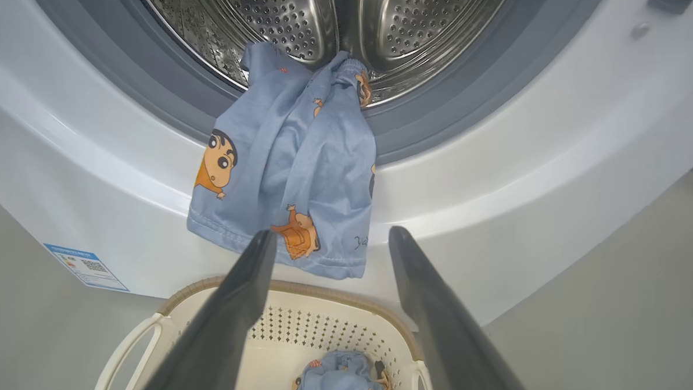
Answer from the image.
Q: how far away is the point at (x=238, y=176) from the camera in this shot
[centimeters]
A: Roughly 20.2 centimetres.
Q: how far away is the point at (x=84, y=370) from the camera in this shot
[centimeters]
A: Roughly 34.4 centimetres.
Q: how far away is the point at (x=473, y=287) from the camera in this shot
[centimeters]
A: Roughly 32.2 centimetres.
Q: how far away is the point at (x=33, y=337) from the camera in this shot
[centimeters]
A: Roughly 35.1 centimetres.
Q: how far away is the point at (x=320, y=234) from the camera in this shot
[centimeters]
A: Roughly 20.0 centimetres.
Q: how far away is the point at (x=589, y=149) from the camera in this shot
[centimeters]
A: Roughly 18.8 centimetres.
Q: Give me the depth of the point at (x=555, y=186). [centimeters]
A: The point at (x=555, y=186) sits about 20.7 centimetres away.
Q: What's the spatial distance between the point at (x=320, y=234) and the point at (x=84, y=370), in centimeters?
A: The distance is about 40.2 centimetres.
